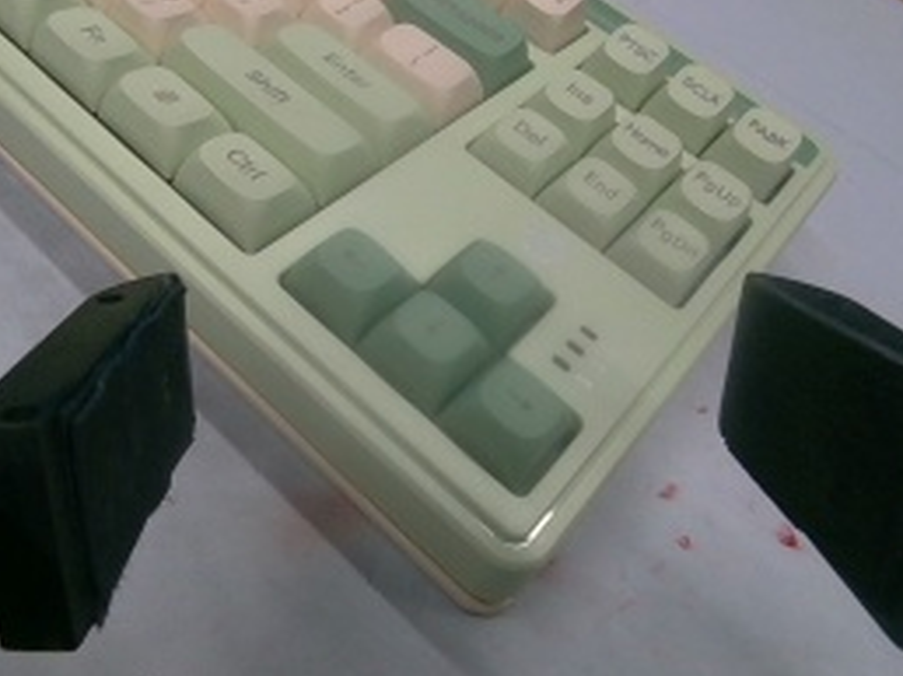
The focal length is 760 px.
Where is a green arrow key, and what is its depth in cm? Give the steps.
Position in the image: (439, 338)
Edge pixels: (392, 315), (459, 382)
Size in pixels = sqrt((459 - 392)^2 + (382 - 315)^2) = 95 px
Physical size ≈ 1.6 cm
Distance from the camera = focal length * physical size / size in pixels = 760 * 1.6 / 95 = 12.8 cm
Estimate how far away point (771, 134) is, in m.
0.179
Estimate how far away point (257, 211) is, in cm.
14.0
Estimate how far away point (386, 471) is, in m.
0.126
